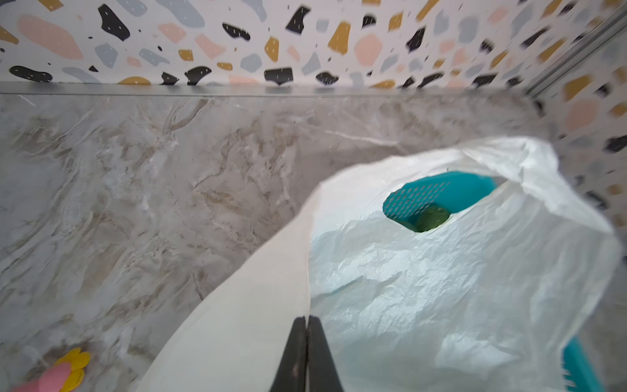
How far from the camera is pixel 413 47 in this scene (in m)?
0.433

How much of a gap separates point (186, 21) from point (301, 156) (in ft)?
0.830

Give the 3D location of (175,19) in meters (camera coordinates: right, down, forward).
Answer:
(-0.197, -0.259, 0.324)

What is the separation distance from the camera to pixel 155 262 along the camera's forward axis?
0.296 meters

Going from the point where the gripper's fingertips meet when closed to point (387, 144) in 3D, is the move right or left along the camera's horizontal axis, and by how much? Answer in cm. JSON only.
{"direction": "right", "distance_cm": 15.2}

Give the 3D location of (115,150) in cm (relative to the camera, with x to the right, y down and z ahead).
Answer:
(-29.8, -8.1, 33.6)

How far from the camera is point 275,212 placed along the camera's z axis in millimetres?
345

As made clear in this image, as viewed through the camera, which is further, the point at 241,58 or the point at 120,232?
the point at 241,58

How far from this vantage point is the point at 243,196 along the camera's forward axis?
0.345 m

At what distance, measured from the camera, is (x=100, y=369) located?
25.2cm

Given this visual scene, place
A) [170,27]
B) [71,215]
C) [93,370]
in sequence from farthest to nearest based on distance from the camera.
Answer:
[170,27] → [71,215] → [93,370]

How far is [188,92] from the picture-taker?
396 millimetres

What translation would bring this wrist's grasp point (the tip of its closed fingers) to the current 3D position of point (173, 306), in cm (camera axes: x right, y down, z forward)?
(-17.5, 6.9, 18.9)

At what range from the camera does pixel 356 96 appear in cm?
45.8

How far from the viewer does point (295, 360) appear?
0.232ft

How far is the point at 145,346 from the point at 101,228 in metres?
0.159

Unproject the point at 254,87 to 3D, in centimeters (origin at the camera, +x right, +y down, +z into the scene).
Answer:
(-10.8, -21.7, 42.4)

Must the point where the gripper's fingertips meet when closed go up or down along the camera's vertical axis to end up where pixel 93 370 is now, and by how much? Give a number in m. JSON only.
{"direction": "down", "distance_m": 0.124}

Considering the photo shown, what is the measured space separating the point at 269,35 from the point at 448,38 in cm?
34.7

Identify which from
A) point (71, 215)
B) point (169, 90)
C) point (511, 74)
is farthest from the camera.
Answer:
point (511, 74)

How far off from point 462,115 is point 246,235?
51.4 centimetres

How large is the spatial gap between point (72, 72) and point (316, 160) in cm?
42.4

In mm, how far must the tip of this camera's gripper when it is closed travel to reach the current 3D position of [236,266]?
241

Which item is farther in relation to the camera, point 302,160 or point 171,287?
point 302,160

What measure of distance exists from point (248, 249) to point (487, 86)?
2.229 feet

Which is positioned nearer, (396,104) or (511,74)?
(396,104)

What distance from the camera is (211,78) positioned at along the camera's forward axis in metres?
0.417
